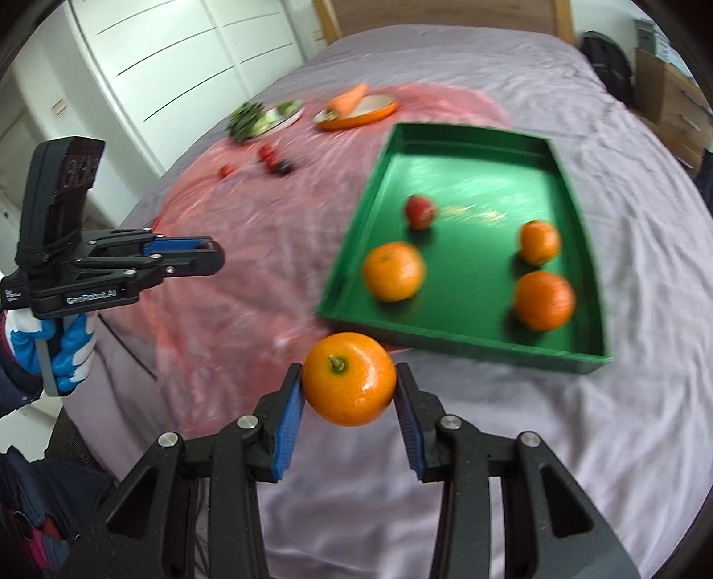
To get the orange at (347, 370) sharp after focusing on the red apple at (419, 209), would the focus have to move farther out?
No
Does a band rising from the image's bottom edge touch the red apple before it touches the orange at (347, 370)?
No
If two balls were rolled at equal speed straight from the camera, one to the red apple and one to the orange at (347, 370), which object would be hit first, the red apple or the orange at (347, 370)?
The orange
